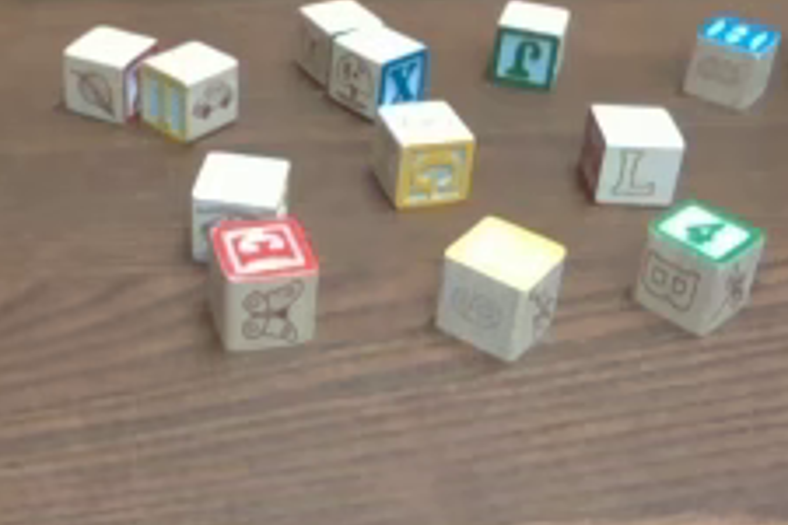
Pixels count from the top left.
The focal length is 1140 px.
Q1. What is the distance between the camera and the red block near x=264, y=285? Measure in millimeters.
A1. 358

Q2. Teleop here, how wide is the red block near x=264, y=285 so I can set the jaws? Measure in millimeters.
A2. 33

